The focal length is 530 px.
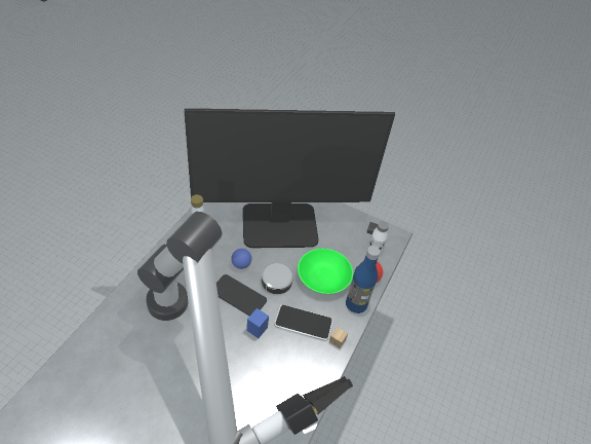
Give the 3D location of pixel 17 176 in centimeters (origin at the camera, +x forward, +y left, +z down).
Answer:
(250.5, 132.2, -21.7)

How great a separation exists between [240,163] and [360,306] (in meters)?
0.49

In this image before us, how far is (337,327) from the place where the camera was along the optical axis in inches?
52.90

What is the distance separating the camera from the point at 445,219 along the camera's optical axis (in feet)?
8.45

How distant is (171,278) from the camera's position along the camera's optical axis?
4.073 feet

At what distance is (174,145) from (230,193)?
4.591 feet

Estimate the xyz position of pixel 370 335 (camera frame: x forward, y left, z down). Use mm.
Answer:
(2116, -299, 450)

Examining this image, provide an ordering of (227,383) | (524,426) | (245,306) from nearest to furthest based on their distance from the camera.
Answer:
1. (227,383)
2. (245,306)
3. (524,426)

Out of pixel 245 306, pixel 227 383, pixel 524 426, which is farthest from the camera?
pixel 524 426

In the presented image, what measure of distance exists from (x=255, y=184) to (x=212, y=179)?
11.8 cm

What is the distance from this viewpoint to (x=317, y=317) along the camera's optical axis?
1386 mm

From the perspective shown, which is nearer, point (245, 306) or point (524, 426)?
point (245, 306)

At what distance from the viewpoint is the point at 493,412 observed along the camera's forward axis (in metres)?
1.95

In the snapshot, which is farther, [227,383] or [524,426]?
[524,426]

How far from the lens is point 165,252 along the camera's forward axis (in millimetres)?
1159

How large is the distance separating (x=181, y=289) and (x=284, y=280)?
273 millimetres

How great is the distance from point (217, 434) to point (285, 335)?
345mm

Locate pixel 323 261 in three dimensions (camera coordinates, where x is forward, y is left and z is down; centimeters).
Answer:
(150.6, -8.0, 11.2)

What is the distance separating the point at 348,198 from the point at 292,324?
0.40 metres

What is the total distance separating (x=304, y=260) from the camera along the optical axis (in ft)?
4.86

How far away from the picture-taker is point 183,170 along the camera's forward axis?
2.63 metres

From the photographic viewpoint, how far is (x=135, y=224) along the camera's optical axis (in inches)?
93.60
